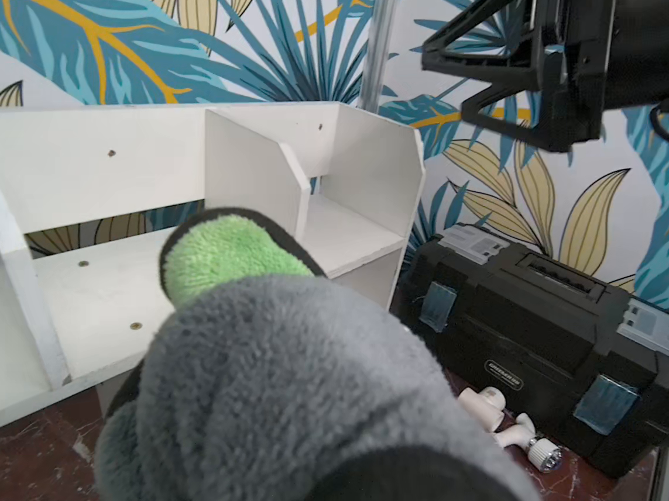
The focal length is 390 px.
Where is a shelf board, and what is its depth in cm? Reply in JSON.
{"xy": [345, 241], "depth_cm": 44.7}
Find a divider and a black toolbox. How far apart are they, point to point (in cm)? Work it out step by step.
Divider: pixel (255, 176), depth: about 34.3 cm
Black toolbox: pixel (594, 361), depth: about 51.1 cm
Difference in the image plane: about 44.8 cm
Depth difference = 51.1 - 34.3 = 16.8 cm
Straight-line distance = sqrt(difference in the image plane^2 + depth difference^2) = sqrt(44.8^2 + 16.8^2) = 47.8 cm
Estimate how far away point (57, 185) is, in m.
0.303
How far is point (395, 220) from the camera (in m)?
0.488
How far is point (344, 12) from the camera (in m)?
0.728
